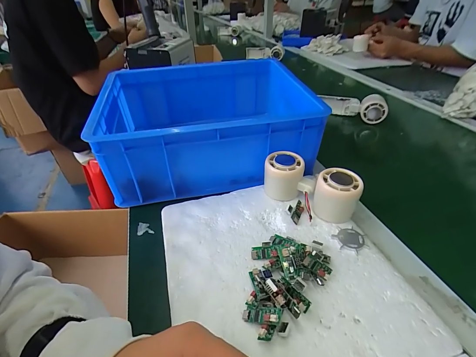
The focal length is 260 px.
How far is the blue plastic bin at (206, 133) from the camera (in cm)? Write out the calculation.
Endpoints: (85, 141), (327, 105)
Real span ≈ 45.0 cm
Span in pixels = sqrt((327 - 85)^2 + (141 - 105)^2) = 245 px
Distance = focal length * real span / span in pixels = 260 * 45.0 / 245 = 47.8 cm
